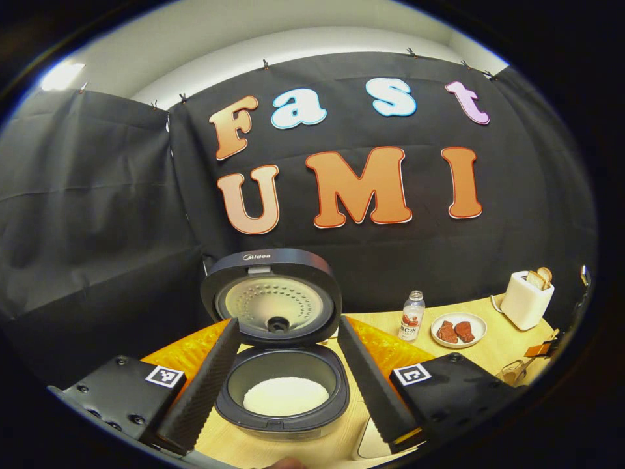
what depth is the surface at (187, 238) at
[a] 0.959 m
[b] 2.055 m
[a] 0.959 m

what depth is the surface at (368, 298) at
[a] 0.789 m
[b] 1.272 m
[a] 0.789 m

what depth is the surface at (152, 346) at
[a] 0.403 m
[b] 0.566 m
[b] 0.566 m

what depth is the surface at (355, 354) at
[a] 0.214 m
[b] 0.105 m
[b] 0.105 m

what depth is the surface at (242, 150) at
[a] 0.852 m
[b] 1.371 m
[a] 0.852 m

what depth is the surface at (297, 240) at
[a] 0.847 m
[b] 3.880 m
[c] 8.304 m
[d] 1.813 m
[a] 0.847 m

